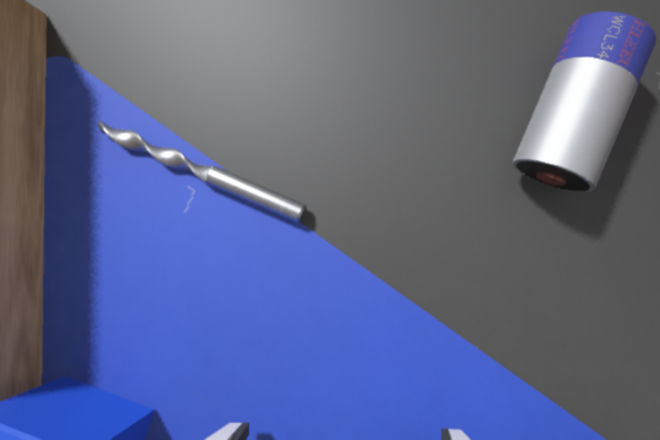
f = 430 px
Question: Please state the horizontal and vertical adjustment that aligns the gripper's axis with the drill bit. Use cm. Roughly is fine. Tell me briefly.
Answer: Go 5 centimetres left and 9 centimetres up.

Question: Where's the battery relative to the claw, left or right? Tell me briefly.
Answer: For the battery, it's right.

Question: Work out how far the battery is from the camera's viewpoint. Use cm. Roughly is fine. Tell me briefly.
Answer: Depth: 13 centimetres.

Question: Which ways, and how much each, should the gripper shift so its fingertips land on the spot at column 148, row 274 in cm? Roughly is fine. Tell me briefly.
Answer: 7 centimetres left, 5 centimetres up and 1 centimetre forward to get there.

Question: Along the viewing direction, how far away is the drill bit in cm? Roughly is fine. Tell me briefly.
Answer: It's about 15 centimetres away.

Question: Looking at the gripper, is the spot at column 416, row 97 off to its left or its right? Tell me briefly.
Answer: Going by the photo, right.

